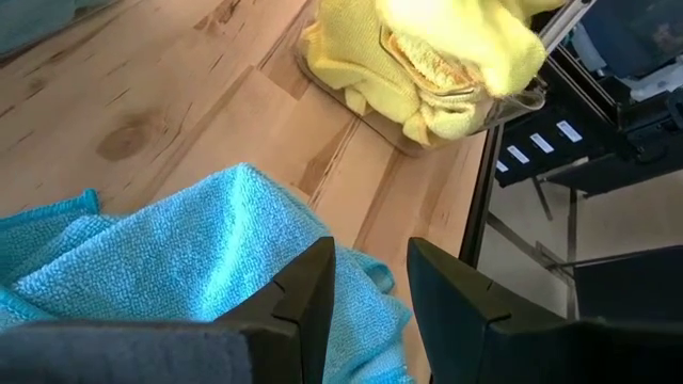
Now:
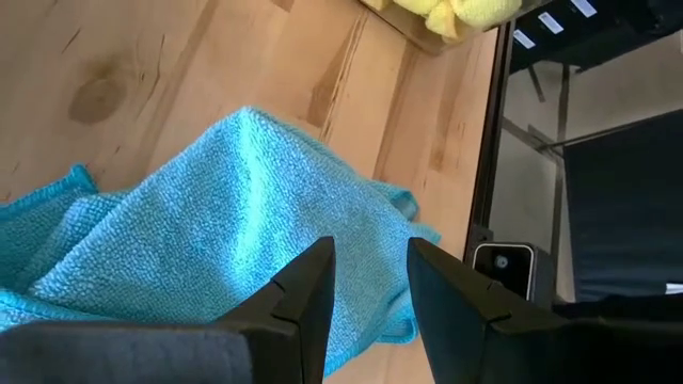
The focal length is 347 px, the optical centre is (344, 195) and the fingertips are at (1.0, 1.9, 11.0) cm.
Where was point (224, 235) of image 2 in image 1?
[200, 270]
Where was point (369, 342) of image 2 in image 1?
out of view
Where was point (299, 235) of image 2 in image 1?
[267, 280]
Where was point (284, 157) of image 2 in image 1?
[266, 206]
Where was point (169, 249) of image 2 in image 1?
[146, 272]
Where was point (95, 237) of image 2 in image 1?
[85, 248]
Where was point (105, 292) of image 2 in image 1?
[76, 301]
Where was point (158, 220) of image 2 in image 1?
[144, 243]
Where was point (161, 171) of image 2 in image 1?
[158, 203]
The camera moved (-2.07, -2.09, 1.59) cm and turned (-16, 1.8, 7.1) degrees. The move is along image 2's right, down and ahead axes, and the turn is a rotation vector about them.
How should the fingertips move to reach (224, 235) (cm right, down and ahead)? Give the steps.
In image 1: (200, 270)
Lens distortion: small
Corrected for the turn = (200, 270) rotated by (16, -1.8, -7.1) degrees = (196, 190)
Parallax in y = 190 - 235 = -45 px
Pixels from centre = 190 - 195 = -5 px
Depth = (focal length * move down - pixels from centre * move ahead) / parallax = (347 * (-2.09) - (-5) * 1.59) / (-45) = (-725.23 - (-7.95)) / (-45) = -717.28 / (-45) = 15.9 cm
Right of the camera = (x - centre x) * depth / focal length = (224 - 344) * 15.9 / 347 = -5.5 cm
Down from the camera = (y - centre y) * depth / focal length = (235 - 195) * 15.9 / 347 = 1.8 cm
From the fingertips = (right, down, depth) - fingertips = (-5.5, 1.8, 15.9) - (1.0, 1.9, 11.0) = (-6.5, -0.1, 4.9) cm
If I closed now, would that point be between the fingertips? no
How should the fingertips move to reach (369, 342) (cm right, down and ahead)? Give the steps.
In image 1: out of view, so can't triangulate
Estimated depth: about 18.8 cm
Right of the camera = (x - centre x) * depth / focal length = (369 - 344) * 18.8 / 347 = 1.4 cm
Down from the camera = (y - centre y) * depth / focal length = (342 - 195) * 18.8 / 347 = 8.0 cm
From the fingertips = (right, down, depth) - fingertips = (1.4, 8.0, 18.8) - (1.0, 1.9, 11.0) = (0.4, 6.1, 7.8) cm
If I closed now, would that point be between the fingertips? no
